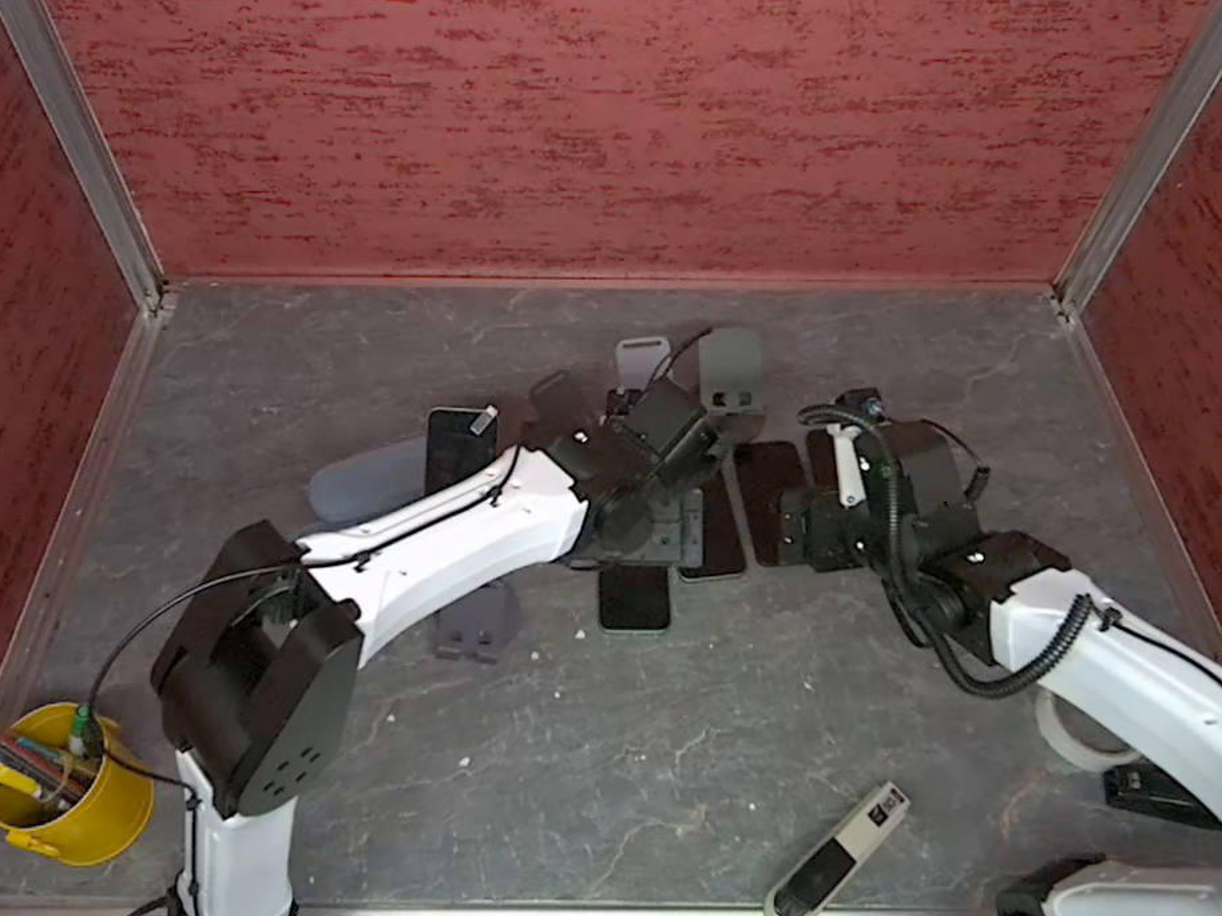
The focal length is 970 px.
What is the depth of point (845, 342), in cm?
118.3
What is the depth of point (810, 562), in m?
0.798
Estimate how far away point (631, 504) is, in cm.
65.1
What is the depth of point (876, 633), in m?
0.940
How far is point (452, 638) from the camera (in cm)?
90.7
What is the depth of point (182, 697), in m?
0.509
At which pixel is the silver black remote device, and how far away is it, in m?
(792, 907), 0.761 m
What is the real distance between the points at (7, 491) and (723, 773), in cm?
75.1
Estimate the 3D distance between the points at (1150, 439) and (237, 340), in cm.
108.9
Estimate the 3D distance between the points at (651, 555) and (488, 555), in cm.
25.3
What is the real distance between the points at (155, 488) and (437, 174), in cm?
47.0
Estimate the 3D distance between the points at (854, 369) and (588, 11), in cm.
51.4
